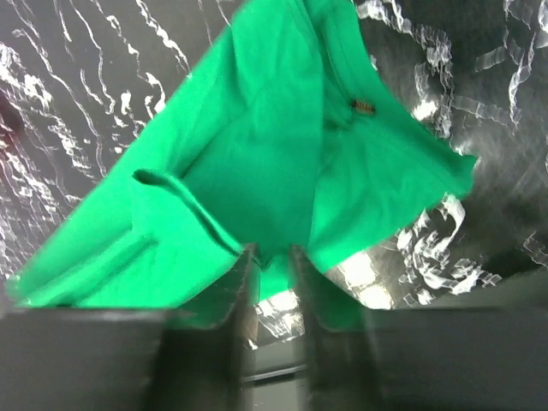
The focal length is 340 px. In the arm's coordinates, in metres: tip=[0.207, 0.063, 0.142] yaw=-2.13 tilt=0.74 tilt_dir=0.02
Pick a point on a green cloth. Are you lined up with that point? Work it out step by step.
Green cloth: pixel (261, 154)
Spot straight below the gripper: (346, 195)
Gap right in the picture: about -0.062 m
Gap up in the picture: about 0.030 m
Picture right, in the arm's axes = (cos(yaw), sin(yaw)) = (cos(-2.13), sin(-2.13)) = (-0.531, -0.848)
Picture up, in the arm's axes = (-sin(yaw), cos(yaw)) = (0.848, -0.531)
Move = gap right * picture right + gap up * picture up = -0.062 * (-0.531, -0.848) + 0.030 * (0.848, -0.531) = (0.058, 0.037) m
New position = tip + move = (0.207, 0.063) + (0.058, 0.037) = (0.265, 0.100) m
Length of the move = sqrt(0.058^2 + 0.037^2) = 0.069 m
Lined up (within 0.02 m)? 0.069 >= 0.02, so no
